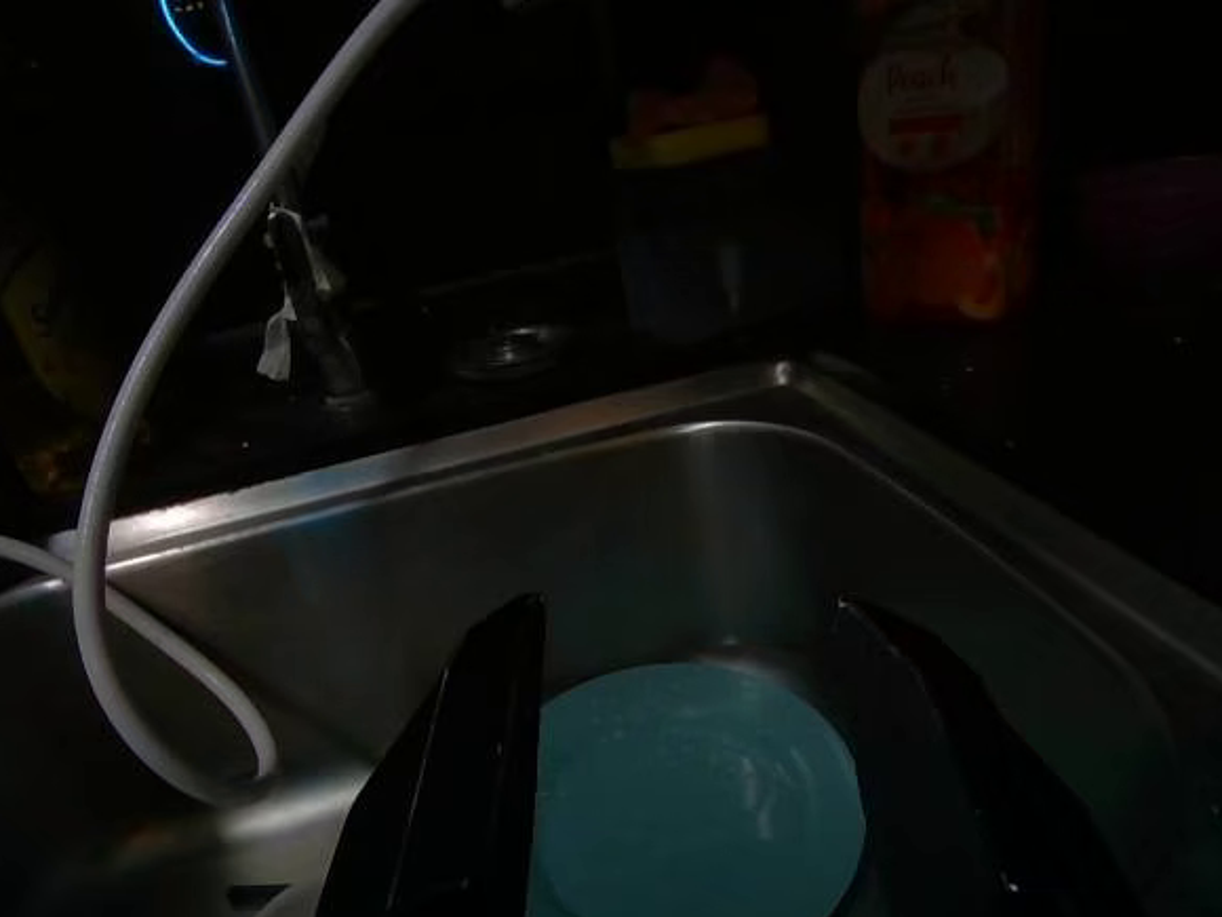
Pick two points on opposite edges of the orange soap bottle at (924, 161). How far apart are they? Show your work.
Physical size ≈ 8.2 cm
Edge pixels: (864, 161), (1033, 161)
Apparent size = 1033 - 864 = 169 px
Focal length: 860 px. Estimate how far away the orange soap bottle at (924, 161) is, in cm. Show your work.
Distance from the camera = focal length · physical size / apparent size = 860 · 8.2 / 169 = 41.7 cm
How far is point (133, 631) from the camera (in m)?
0.452
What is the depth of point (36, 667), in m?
0.445
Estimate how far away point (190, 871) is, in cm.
47.8
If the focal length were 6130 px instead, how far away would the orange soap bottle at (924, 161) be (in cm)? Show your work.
Distance from the camera = focal length · physical size / apparent size = 6130 · 8.2 / 169 = 297.4 cm
